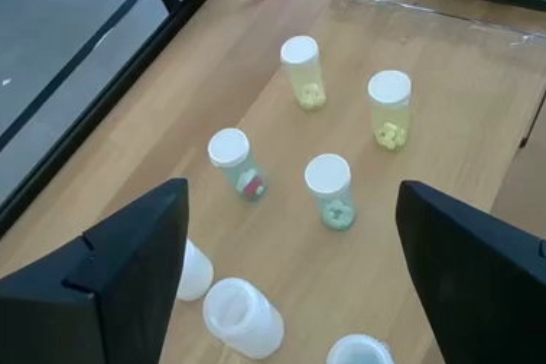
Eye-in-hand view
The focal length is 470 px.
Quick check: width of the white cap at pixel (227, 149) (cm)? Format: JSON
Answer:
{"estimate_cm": 2.6}
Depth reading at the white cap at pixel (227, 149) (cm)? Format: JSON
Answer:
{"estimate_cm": 30.1}
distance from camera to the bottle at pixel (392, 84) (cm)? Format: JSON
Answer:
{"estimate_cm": 29.5}
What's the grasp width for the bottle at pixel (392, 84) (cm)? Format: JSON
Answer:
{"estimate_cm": 2.3}
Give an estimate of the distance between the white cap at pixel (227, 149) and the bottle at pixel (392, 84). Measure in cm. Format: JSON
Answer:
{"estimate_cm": 11.2}
